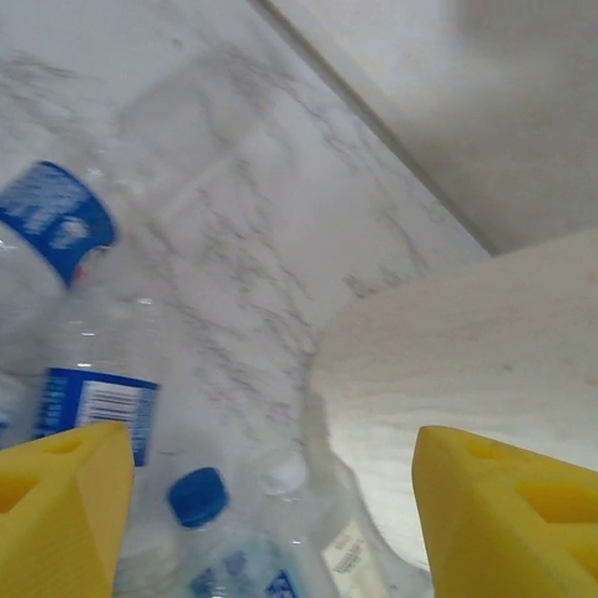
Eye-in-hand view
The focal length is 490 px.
For the fingertips to be even with the white cap seen at 285,472, the arm must advance 17.6cm.
The alignment correction needed for the white cap seen at 285,472 in the end effector's frame is 0.8cm right and 21.2cm down.
